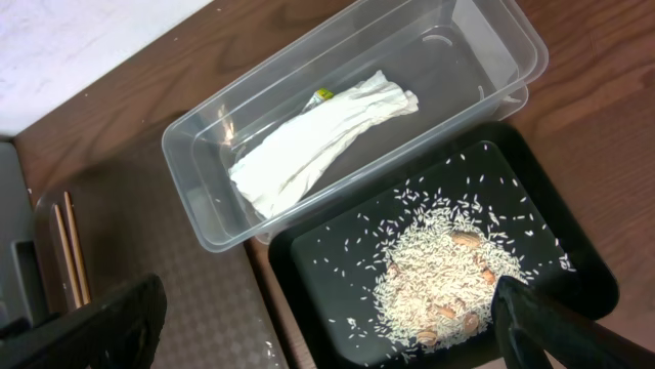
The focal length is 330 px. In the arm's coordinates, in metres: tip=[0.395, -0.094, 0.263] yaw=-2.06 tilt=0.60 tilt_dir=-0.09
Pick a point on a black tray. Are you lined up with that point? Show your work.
Black tray: at (323, 293)
Where the gripper would land, going straight down: (390, 246)
Error right in the image ≈ -0.073 m
Error up in the image ≈ -0.052 m
Image right, in the arm's axes = (cos(yaw), sin(yaw)) = (cos(-2.06), sin(-2.06)) = (-0.470, -0.883)
Image up, in the arm's axes = (-sin(yaw), cos(yaw)) = (0.883, -0.470)
Move = error right × image right + error up × image up = -0.073 × (-0.470, -0.883) + (-0.052) × (0.883, -0.470) = (-0.012, 0.089) m
Target = tip + move = (0.395, -0.094) + (-0.012, 0.089) = (0.383, -0.005) m
Distance to move = √((-0.012)² + 0.089²) = 0.090 m
Lined up (within 0.02 m)? 0.090 ≥ 0.02, so no
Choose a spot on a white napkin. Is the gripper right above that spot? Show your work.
White napkin: at (276, 173)
Where the gripper would land, going straight down: (390, 246)
Error right in the image ≈ -0.114 m
Error up in the image ≈ 0.075 m
Image right, in the arm's axes = (cos(yaw), sin(yaw)) = (cos(-2.06), sin(-2.06)) = (-0.470, -0.883)
Image up, in the arm's axes = (-sin(yaw), cos(yaw)) = (0.883, -0.470)
Move = error right × image right + error up × image up = -0.114 × (-0.470, -0.883) + 0.075 × (0.883, -0.470) = (0.120, 0.065) m
Target = tip + move = (0.395, -0.094) + (0.120, 0.065) = (0.515, -0.029) m
Distance to move = √(0.120² + 0.065²) = 0.136 m
Lined up (within 0.02 m)? 0.136 ≥ 0.02, so no
